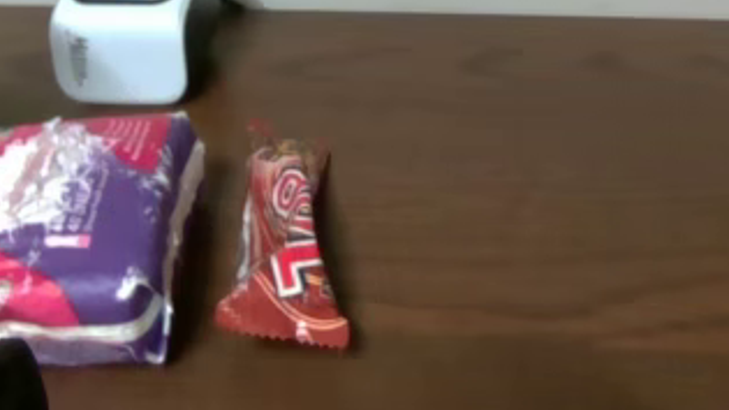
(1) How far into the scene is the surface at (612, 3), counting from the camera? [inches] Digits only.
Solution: 22.1
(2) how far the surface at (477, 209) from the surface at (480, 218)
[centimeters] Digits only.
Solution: 0.8
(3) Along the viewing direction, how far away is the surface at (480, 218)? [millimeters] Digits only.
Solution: 385
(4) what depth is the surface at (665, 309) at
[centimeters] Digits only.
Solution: 33.1
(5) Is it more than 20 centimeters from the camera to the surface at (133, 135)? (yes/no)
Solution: Yes.
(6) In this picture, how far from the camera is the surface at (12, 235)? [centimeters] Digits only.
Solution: 29.9
